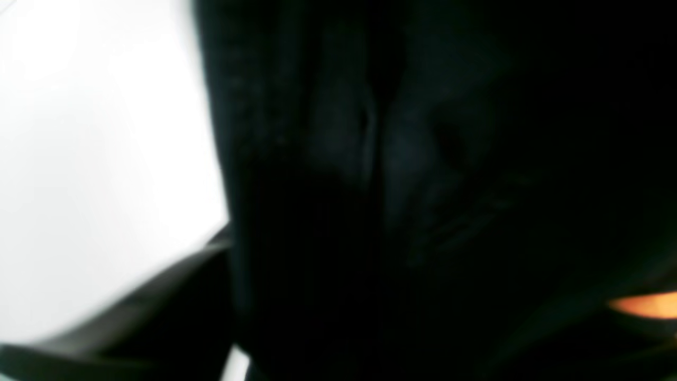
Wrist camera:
The distance from the camera to the surface at 160,157 is 159 millimetres.
The distance from the camera to the surface at 159,148 is 157 millimetres.
The distance from the camera to the surface at 164,143 is 156 millimetres.
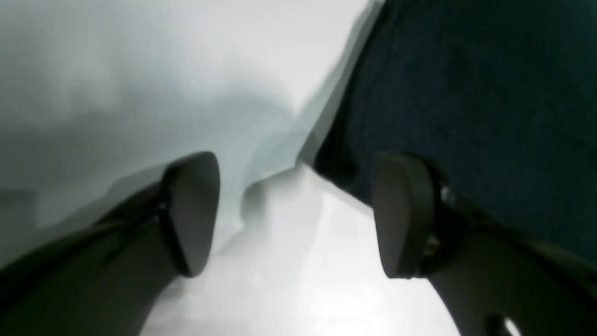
The distance from the camera to the surface at 346,99 is 167 millimetres.
The distance from the camera to the surface at 27,225 is 114 millimetres.
The distance from the camera to the surface at 188,320 is 132 millimetres.
